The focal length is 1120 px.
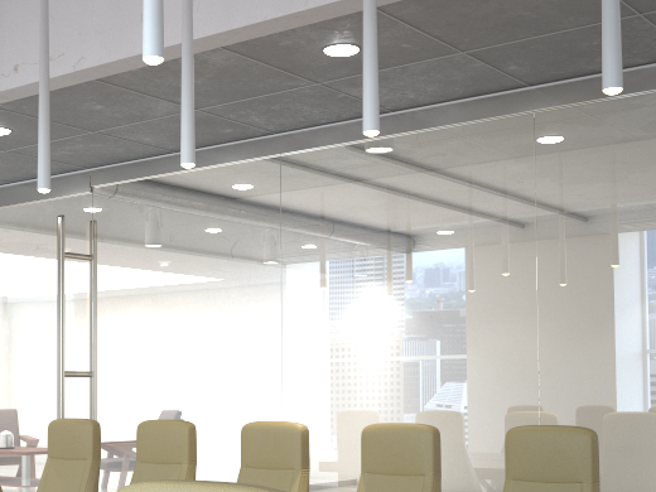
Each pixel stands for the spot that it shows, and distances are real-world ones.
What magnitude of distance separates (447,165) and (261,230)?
62.5 inches

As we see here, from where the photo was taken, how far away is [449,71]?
6.99m

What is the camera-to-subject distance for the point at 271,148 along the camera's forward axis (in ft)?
27.9

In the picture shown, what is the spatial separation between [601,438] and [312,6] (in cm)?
316

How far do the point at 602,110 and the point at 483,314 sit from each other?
1.46m

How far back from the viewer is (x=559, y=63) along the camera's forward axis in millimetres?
6912

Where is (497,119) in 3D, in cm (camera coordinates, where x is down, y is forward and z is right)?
(-82, 754, 109)

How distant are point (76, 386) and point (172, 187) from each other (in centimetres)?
196

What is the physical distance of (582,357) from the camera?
277 inches

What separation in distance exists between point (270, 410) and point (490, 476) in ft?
5.94

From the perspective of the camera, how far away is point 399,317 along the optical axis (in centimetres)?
779

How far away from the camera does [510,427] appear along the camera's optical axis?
23.8ft

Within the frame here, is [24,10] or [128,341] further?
[128,341]

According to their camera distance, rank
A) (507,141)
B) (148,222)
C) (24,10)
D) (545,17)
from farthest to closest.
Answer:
(148,222) → (507,141) → (24,10) → (545,17)

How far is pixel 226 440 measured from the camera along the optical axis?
335 inches

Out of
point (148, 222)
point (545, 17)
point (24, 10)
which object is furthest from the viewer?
point (148, 222)

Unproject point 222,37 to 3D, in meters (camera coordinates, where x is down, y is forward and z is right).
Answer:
(-1.13, 6.15, -0.58)

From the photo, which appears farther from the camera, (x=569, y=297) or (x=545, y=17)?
(x=569, y=297)

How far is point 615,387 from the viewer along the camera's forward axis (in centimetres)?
691

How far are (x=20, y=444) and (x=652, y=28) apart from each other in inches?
252

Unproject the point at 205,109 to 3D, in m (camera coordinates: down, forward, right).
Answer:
(-0.93, 7.71, -0.84)

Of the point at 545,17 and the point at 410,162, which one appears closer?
the point at 545,17

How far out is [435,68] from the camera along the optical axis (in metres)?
6.93
